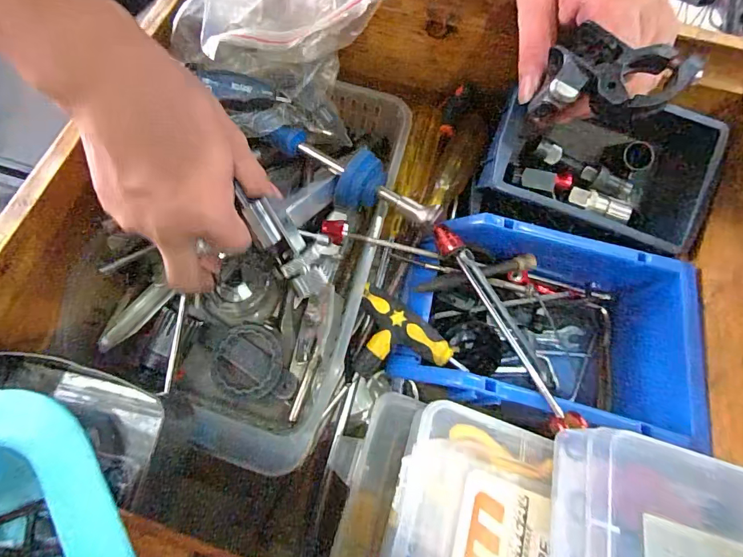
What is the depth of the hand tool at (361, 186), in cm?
31.2
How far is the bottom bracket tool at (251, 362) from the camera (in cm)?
31.2
